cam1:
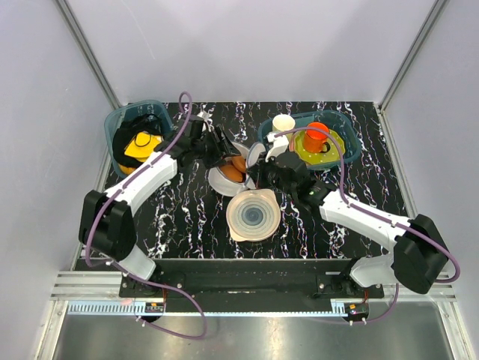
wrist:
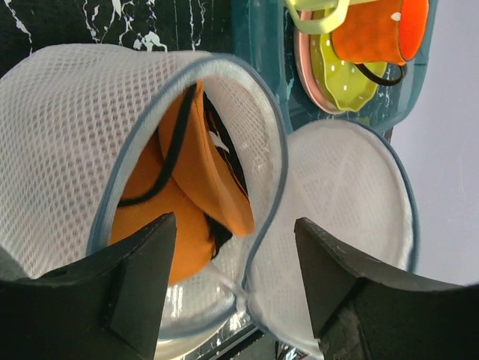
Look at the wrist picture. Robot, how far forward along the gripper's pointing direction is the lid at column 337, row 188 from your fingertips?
3 cm.
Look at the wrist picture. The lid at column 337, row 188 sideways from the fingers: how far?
Right by 6 cm.
